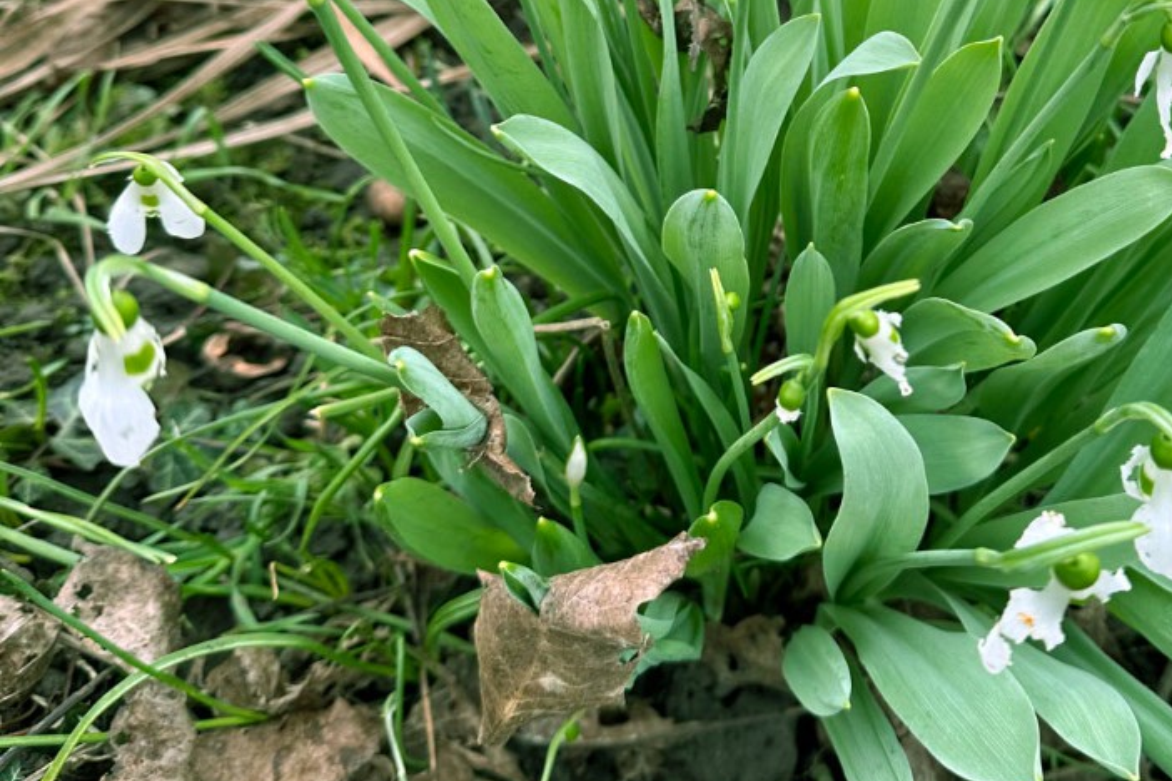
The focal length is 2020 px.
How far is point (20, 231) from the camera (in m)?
0.626
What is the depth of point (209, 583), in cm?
52.9
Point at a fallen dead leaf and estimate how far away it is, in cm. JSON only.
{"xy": [568, 636], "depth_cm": 43.1}
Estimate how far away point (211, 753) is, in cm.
49.9
